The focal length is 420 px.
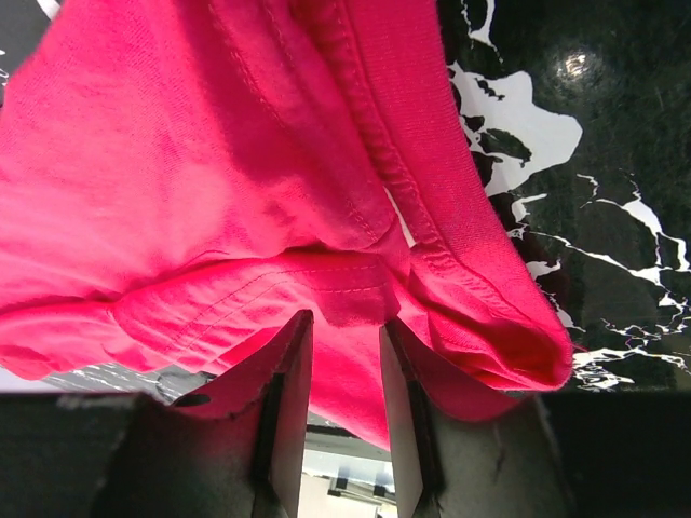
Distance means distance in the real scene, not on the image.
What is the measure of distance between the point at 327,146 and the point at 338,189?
0.012m

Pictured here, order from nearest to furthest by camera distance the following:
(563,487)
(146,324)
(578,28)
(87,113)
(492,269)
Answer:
1. (563,487)
2. (578,28)
3. (87,113)
4. (492,269)
5. (146,324)

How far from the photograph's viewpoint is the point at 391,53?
0.288ft

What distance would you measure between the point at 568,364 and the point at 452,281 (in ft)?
0.209

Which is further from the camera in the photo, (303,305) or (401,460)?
(303,305)

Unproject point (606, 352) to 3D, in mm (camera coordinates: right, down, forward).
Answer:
(116, 40, 189)

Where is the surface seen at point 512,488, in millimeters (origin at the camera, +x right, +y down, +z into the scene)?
(15, 21, 39)

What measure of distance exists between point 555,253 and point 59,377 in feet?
2.282

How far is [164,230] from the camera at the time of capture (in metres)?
0.165

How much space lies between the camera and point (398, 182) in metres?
0.119

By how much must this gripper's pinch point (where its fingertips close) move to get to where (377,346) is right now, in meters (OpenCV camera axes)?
(0.014, 0.019, 0.045)

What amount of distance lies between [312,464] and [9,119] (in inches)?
36.03

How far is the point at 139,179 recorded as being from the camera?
5.51 inches

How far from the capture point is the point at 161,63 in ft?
0.302

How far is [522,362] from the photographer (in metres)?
0.178

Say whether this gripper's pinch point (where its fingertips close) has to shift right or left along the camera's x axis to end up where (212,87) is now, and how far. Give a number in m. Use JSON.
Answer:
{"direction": "left", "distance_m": 0.027}

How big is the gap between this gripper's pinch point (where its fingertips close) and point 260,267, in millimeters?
36

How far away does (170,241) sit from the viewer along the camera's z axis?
0.171 metres

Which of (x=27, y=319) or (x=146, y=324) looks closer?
(x=146, y=324)

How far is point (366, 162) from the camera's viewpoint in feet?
0.366

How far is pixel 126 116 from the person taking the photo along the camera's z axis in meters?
0.115

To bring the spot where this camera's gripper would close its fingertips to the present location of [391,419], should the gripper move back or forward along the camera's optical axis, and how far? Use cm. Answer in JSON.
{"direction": "back", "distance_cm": 3.5}

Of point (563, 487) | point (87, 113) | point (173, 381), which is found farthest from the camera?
point (173, 381)

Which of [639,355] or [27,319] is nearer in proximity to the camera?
[639,355]

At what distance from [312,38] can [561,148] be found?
6.6 centimetres

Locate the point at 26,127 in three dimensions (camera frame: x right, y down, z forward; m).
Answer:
(-0.094, -0.039, 0.121)
